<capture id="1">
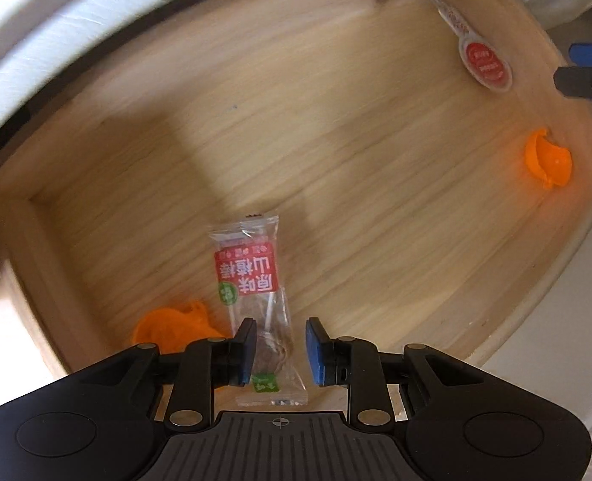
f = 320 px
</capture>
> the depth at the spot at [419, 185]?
7.6 inches
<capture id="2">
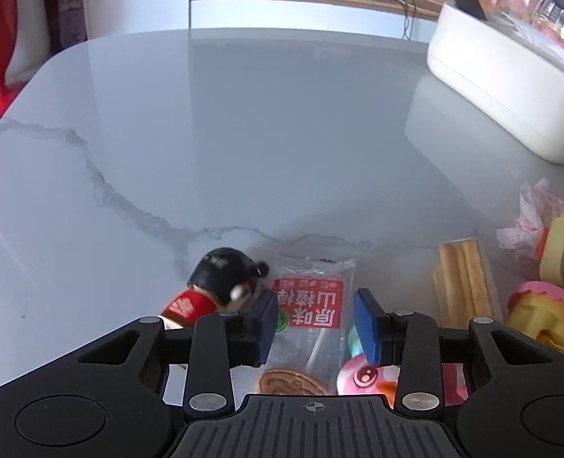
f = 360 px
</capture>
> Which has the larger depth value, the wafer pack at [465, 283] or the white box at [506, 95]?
the white box
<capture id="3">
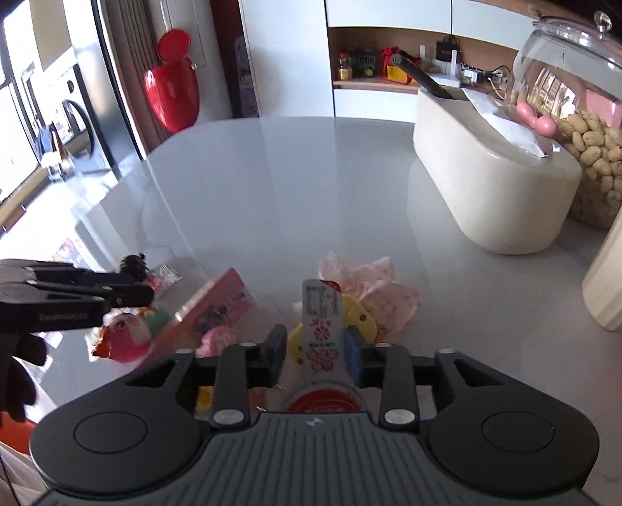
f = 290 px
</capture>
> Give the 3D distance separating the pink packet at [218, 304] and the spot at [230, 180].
9.9 inches
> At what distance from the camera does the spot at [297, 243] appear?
11.9 inches
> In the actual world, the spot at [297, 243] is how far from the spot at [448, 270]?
6.0 inches
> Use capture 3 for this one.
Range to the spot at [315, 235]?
12.1 inches
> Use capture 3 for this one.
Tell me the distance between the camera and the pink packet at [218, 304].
9.0 inches
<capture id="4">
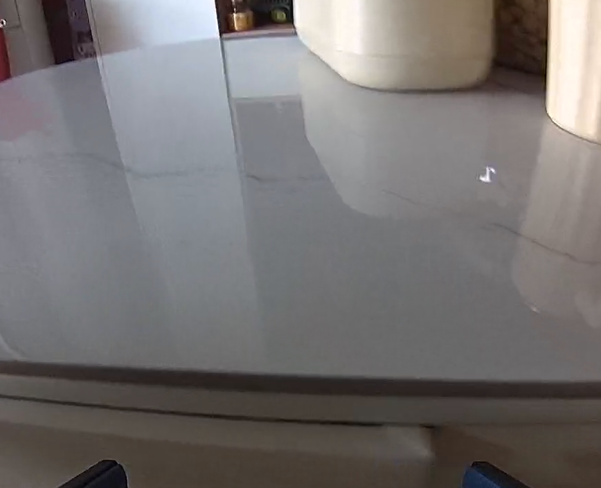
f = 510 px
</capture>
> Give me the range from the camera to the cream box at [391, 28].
13.3 inches
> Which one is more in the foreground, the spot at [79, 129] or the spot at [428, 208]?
the spot at [428, 208]
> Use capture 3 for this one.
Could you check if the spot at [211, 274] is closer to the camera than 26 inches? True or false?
true
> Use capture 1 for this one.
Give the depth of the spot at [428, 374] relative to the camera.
2.9 inches
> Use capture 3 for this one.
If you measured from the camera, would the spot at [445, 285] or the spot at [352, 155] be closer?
the spot at [445, 285]
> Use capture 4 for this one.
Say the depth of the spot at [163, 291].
6.9 inches
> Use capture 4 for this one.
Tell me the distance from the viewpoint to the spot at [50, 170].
11.2 inches
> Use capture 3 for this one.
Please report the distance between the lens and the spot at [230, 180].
16.4 inches
